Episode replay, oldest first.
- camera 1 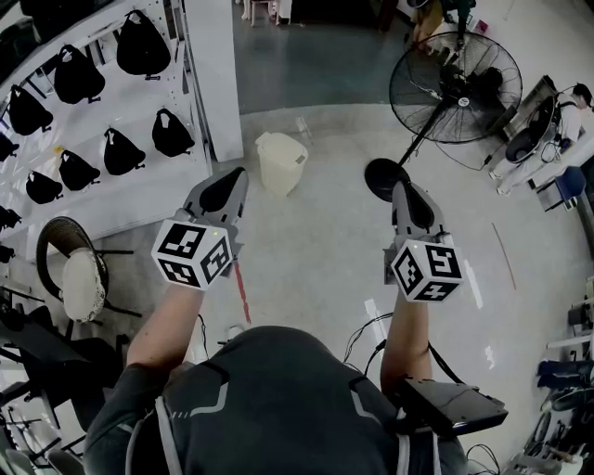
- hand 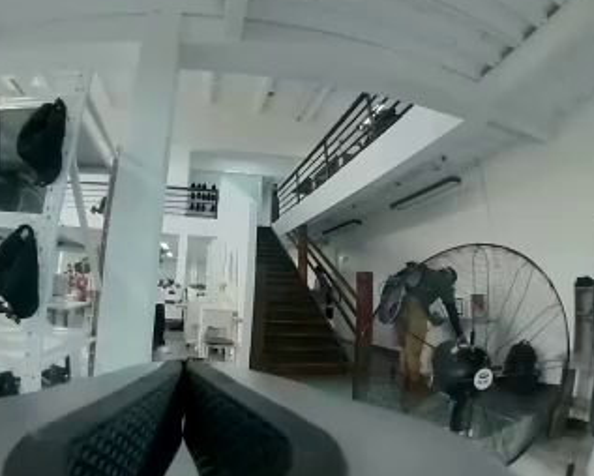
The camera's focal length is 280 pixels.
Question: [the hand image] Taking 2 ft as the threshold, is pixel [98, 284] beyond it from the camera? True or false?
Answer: true

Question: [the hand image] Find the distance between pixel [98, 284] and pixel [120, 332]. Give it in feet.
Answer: 0.8 ft

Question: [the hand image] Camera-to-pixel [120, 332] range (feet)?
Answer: 3.2 ft

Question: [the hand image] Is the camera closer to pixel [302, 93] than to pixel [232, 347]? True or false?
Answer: false

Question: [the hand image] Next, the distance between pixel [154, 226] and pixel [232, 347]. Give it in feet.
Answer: 8.4 ft

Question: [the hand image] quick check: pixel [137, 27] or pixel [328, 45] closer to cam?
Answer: pixel [137, 27]

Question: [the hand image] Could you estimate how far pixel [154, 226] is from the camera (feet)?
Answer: 3.5 ft

